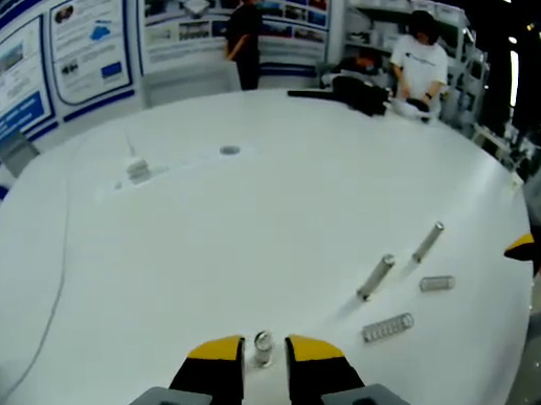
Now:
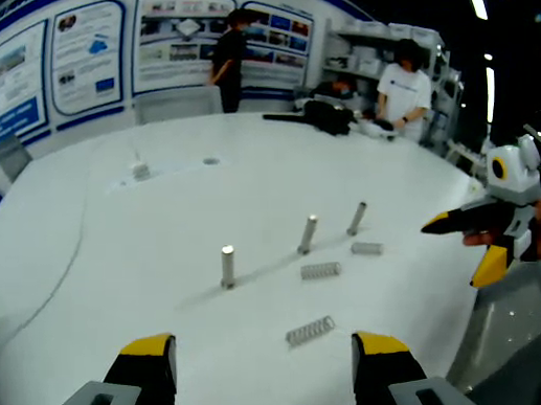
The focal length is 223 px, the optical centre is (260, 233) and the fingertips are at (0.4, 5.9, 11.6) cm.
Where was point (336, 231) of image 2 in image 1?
[399, 260]
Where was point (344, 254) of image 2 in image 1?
[412, 294]
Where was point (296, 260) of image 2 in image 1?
[354, 310]
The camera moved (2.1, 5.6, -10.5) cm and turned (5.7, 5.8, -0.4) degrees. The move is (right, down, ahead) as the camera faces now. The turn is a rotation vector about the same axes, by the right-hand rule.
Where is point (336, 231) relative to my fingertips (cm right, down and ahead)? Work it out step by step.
In image 1: (399, 260)
Lens distortion: noticeable, but triangulation still works here
Without the rotation = (399, 260) rotated by (-5.7, -5.8, 0.4) degrees = (371, 282)
Parallax in y = 282 - 231 = 51 px
Pixels from centre = 282 - 233 = 49 px
Depth = (focal length × move down - pixels from centre × move ahead) / parallax = (223 × 5.6 - 49 × (-10.5)) / 51 = (1248.8 - (-514.5)) / 51 = 1763.3 / 51 = 34.6 cm
Right of the camera ≈ 12.3 cm
Down from the camera ≈ -0.2 cm
From the fingertips = (right, down, depth) - fingertips = (12.3, -0.2, 34.6) - (0.4, 5.9, 11.6) = (11.9, -6.1, 23.0) cm
If I closed now, would that point be between the fingertips? no
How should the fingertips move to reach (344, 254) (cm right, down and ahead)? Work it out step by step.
In image 1: (412, 294)
Lens distortion: too large to triangulate
Estimated depth ≈ 30.7 cm
Right of the camera ≈ 12.3 cm
Down from the camera ≈ 3.2 cm
From the fingertips = (right, down, depth) - fingertips = (12.3, 3.2, 30.7) - (0.4, 5.9, 11.6) = (11.9, -2.7, 19.1) cm
If I closed now, would that point be between the fingertips? no
